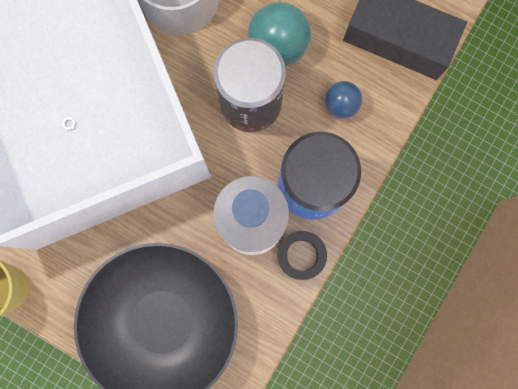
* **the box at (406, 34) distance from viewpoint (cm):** 73.5
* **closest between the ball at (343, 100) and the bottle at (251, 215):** bottle
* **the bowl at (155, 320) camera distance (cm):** 74.9
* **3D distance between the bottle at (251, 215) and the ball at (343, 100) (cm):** 21.7
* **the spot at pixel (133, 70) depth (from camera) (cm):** 77.9
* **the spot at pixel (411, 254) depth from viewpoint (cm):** 170.3
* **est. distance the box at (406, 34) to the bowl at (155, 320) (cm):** 39.1
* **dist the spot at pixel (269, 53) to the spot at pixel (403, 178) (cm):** 111.8
